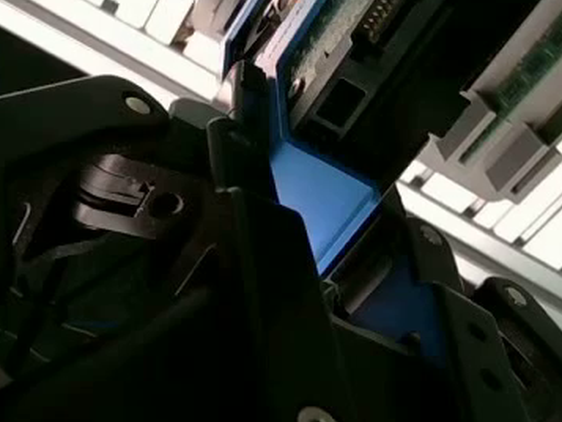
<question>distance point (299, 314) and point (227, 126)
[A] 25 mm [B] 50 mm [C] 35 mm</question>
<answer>B</answer>
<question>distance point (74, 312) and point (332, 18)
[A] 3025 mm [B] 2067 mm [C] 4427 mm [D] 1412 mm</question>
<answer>D</answer>
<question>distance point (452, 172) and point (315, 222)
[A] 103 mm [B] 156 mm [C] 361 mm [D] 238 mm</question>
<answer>D</answer>
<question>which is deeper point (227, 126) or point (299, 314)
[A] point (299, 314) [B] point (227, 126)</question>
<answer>B</answer>
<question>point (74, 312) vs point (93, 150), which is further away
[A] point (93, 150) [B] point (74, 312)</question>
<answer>B</answer>
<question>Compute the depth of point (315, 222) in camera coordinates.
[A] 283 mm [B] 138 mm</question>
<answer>B</answer>
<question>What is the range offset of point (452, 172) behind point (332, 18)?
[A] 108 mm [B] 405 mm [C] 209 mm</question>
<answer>C</answer>
